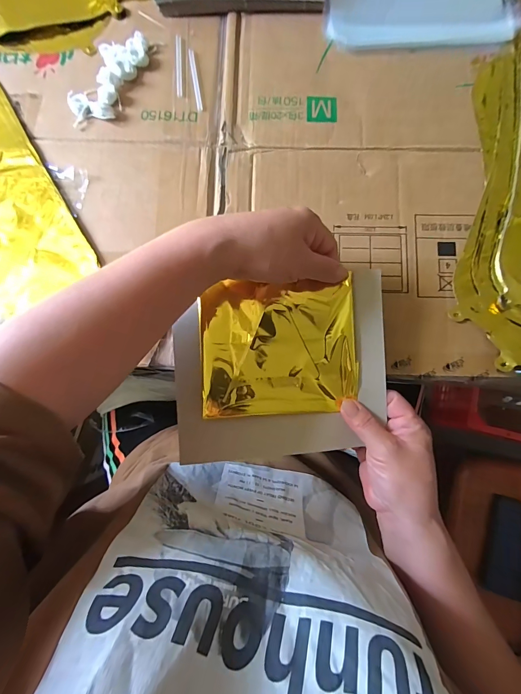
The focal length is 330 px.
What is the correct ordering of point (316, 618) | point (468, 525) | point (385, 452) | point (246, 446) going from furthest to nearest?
1. point (468, 525)
2. point (246, 446)
3. point (385, 452)
4. point (316, 618)

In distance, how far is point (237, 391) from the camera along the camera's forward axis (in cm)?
29.3

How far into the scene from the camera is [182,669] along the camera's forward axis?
0.150 meters

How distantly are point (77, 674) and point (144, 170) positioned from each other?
1.326ft

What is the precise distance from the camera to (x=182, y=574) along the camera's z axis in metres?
0.185

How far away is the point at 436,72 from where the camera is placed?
0.377 metres

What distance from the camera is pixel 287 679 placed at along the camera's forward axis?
0.543 feet

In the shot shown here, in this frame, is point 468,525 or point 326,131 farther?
point 468,525

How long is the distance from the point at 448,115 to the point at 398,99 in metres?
0.057

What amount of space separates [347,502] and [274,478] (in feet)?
0.270

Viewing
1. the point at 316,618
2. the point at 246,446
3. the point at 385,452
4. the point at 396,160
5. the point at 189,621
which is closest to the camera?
the point at 189,621

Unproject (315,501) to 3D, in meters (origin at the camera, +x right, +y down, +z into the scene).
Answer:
(0.058, 0.162, 0.343)

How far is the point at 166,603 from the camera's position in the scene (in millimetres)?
169

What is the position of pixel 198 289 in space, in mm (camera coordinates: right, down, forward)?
(-48, -44, 252)

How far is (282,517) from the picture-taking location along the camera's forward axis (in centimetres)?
31.2

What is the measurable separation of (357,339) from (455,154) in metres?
0.240

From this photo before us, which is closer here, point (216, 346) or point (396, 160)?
point (216, 346)

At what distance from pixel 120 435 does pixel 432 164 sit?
531 mm

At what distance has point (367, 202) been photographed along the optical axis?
0.352 m

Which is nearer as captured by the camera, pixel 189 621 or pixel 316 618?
pixel 189 621

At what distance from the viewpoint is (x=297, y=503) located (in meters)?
0.335

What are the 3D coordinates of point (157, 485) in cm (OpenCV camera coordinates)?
(-9.2, 12.4, 29.2)

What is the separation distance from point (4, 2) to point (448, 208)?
23.35 inches
